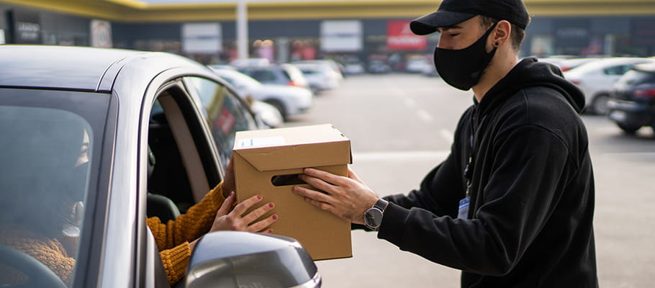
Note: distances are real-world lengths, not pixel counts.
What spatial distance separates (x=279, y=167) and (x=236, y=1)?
135ft

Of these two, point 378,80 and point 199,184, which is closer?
point 199,184

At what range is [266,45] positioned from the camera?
46.4 meters

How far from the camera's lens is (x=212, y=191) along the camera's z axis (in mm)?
2295

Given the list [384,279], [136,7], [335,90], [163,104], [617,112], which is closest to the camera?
[163,104]

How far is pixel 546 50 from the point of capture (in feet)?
144

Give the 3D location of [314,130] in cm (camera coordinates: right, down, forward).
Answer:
(-4, -4, 196)

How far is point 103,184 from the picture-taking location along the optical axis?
147 centimetres

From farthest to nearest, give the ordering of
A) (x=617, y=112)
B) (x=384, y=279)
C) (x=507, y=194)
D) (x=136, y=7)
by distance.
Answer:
1. (x=136, y=7)
2. (x=617, y=112)
3. (x=384, y=279)
4. (x=507, y=194)

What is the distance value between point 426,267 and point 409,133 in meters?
8.60

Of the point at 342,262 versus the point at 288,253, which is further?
the point at 342,262

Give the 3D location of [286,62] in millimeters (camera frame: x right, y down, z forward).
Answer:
(-3070, -6167, 45875)

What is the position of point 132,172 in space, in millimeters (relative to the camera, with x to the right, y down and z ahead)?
(-488, 71, 1517)

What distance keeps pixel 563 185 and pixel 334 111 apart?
17.4 m

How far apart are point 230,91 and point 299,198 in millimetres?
2226

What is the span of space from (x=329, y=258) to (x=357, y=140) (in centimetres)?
1058

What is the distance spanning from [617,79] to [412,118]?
17.7 ft

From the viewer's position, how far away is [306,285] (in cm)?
137

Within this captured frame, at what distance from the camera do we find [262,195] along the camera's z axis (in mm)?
1763

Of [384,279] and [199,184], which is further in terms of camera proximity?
[384,279]

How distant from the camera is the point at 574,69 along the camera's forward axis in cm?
1778

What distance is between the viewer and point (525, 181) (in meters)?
1.63

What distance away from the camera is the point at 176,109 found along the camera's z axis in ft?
9.20
